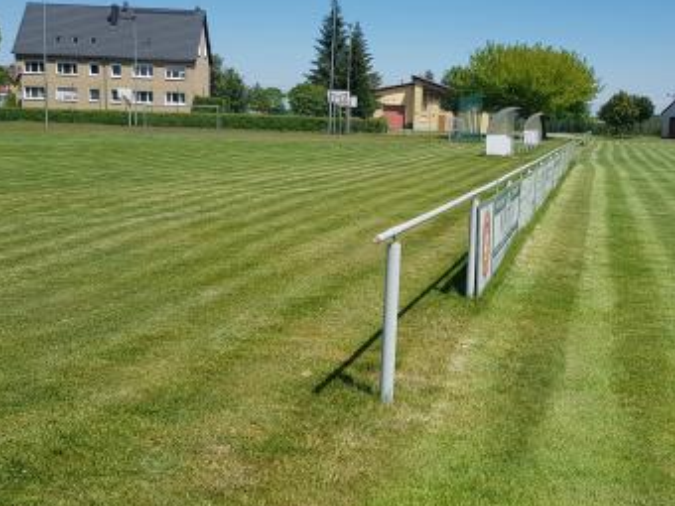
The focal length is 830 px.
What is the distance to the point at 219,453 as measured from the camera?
16.1 feet

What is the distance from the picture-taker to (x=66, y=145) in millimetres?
34213

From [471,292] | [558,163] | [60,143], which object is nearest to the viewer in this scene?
[471,292]

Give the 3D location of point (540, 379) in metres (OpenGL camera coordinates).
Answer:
(1.57, -0.98, -6.39)

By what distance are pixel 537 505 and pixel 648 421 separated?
5.22 ft

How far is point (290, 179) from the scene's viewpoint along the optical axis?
895 inches

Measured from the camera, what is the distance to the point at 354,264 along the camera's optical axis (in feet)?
35.2

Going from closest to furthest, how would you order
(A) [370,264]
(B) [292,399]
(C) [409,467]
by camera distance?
(C) [409,467], (B) [292,399], (A) [370,264]

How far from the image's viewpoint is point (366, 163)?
3115cm

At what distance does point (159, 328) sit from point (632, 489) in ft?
14.5

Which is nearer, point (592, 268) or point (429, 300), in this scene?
point (429, 300)

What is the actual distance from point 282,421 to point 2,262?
6.14 meters

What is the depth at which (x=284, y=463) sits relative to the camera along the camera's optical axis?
189 inches

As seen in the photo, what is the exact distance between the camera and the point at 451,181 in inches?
960

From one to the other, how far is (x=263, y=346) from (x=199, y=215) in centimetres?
808

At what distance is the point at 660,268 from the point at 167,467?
838cm

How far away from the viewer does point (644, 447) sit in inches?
201

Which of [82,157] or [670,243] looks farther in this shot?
[82,157]

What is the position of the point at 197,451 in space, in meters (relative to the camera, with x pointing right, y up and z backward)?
(-0.81, -1.16, -4.93)

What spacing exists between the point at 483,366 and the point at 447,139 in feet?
184

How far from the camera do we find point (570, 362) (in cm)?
685

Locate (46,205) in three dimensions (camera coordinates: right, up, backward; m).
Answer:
(-5.33, 0.88, -15.49)

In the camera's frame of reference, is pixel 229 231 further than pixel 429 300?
Yes
